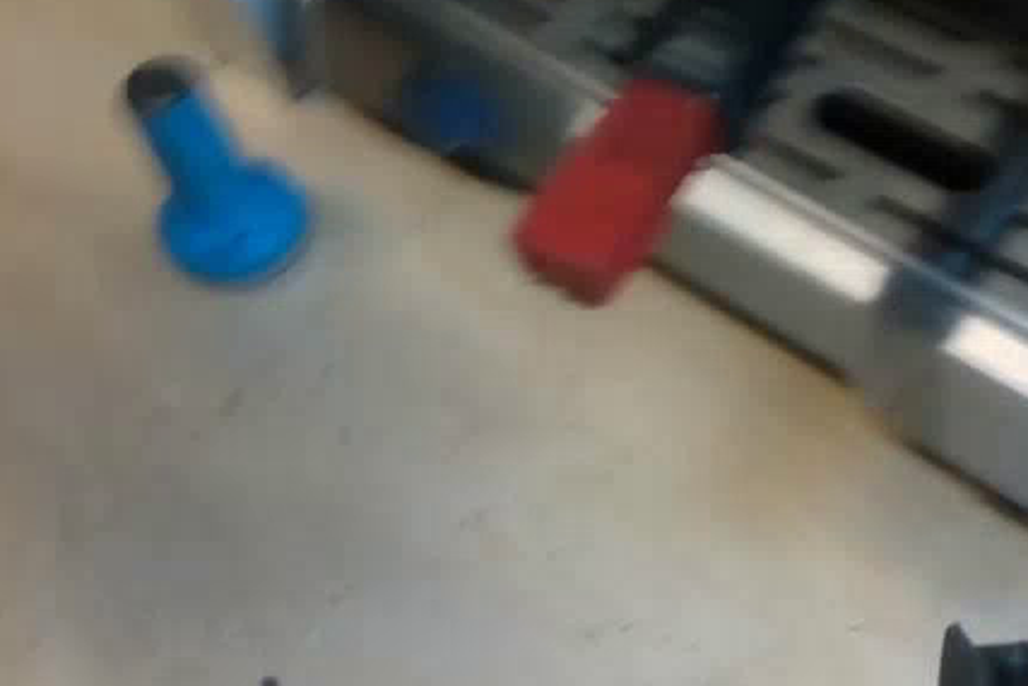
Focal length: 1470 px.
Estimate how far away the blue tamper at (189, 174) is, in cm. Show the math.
True size ≈ 7.1 cm
Edges: (130, 113), (282, 271)
Apparent size = √((282 − 130)² + (271 − 113)²) = 219 px
Distance from the camera = focal length × true size / apparent size = 1470 × 7.1 / 219 = 47.7 cm
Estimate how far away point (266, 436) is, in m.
0.46
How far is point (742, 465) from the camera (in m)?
0.43
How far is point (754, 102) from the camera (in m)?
0.32
